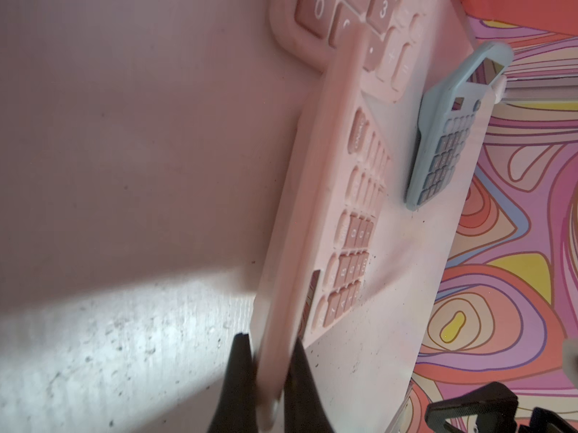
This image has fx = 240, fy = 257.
**I want to know how far the spot at (541,125) is from the camera. Reply in plain English.**
The camera depth at the spot at (541,125) is 18.8 in.

**Guess how far the spot at (165,347) is from the lens. Reply in plain English.**
The spot at (165,347) lies at roughly 4.1 in from the camera.

**Do you think the spot at (527,355) or the spot at (261,129) is closer to the camera? Reply in plain English.**
Of the spot at (527,355) and the spot at (261,129), the camera is closer to the spot at (261,129).

**Quick check: how far is the spot at (261,129) from the spot at (541,125)? Reply in plain English.**
From the spot at (261,129) to the spot at (541,125) it is 25.2 in.

**Which is further into the scene, the spot at (100,368) or the spot at (450,256)? Reply in plain English.**
Measured from the camera, the farther of the spot at (100,368) and the spot at (450,256) is the spot at (450,256).

